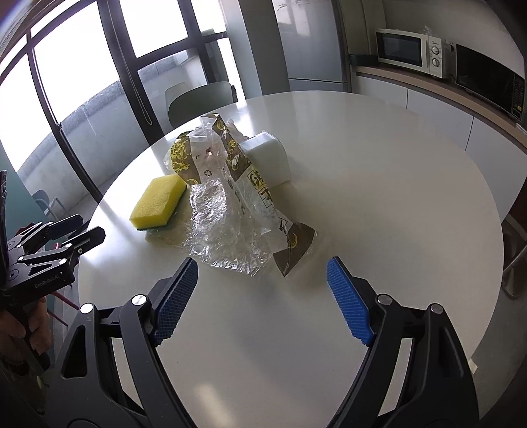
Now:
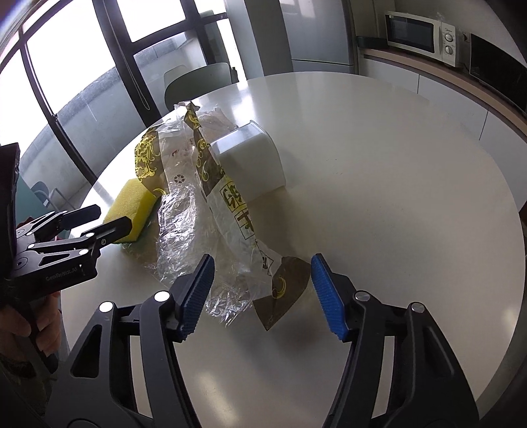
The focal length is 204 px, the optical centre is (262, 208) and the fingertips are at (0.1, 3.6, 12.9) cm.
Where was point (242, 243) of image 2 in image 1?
[264, 212]
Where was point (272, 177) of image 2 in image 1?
[282, 172]
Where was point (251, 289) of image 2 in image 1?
[271, 245]
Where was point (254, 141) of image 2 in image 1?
[268, 144]
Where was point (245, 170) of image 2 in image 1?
[262, 165]
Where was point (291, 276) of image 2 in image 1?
[300, 233]
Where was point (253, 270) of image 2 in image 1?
[272, 230]
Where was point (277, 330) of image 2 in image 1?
[292, 278]
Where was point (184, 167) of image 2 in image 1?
[211, 164]
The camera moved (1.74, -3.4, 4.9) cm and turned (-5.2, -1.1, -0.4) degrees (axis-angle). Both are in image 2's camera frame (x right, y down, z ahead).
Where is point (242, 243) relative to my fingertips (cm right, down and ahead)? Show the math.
Match in image 1: (264, 212)
Lens distortion: small
With the camera's turn undone = (264, 212) rotated by (5.2, 1.1, 0.4) degrees = (268, 193)
Disparity in y = 193 - 243 = -50 px
Pixels from centre = 193 - 208 = -15 px
Depth = (focal length * move down - pixels from centre * move ahead) / disparity = (204 * (-3.4) - (-15) * 4.9) / (-50) = (-693.6 - (-73.5)) / (-50) = -620.1 / (-50) = 12.4 cm
Right of the camera = (x - centre x) * depth / focal length = (242 - 262) * 12.4 / 204 = -1.2 cm
Down from the camera = (y - centre y) * depth / focal length = (243 - 208) * 12.4 / 204 = 2.1 cm
From the fingertips = (right, down, depth) - fingertips = (-1.2, 2.1, 12.4) - (0.1, 3.6, 12.9) = (-1.3, -1.5, -0.5) cm
Between the fingers? maybe
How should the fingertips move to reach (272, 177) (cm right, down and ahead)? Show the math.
Match in image 1: (282, 172)
Lens distortion: small
With the camera's turn undone = (282, 172) rotated by (5.2, 1.1, 0.4) degrees = (287, 153)
Disparity in y = 153 - 177 = -24 px
Pixels from centre = 153 - 208 = -55 px
Depth = (focal length * move down - pixels from centre * move ahead) / disparity = (204 * (-3.4) - (-55) * 4.9) / (-24) = (-693.6 - (-269.5)) / (-24) = -424.1 / (-24) = 17.7 cm
Right of the camera = (x - centre x) * depth / focal length = (272 - 262) * 17.7 / 204 = 0.9 cm
Down from the camera = (y - centre y) * depth / focal length = (177 - 208) * 17.7 / 204 = -2.7 cm
From the fingertips = (right, down, depth) - fingertips = (0.9, -2.7, 17.7) - (0.1, 3.6, 12.9) = (0.8, -6.3, 4.8) cm
Between the fingers? no
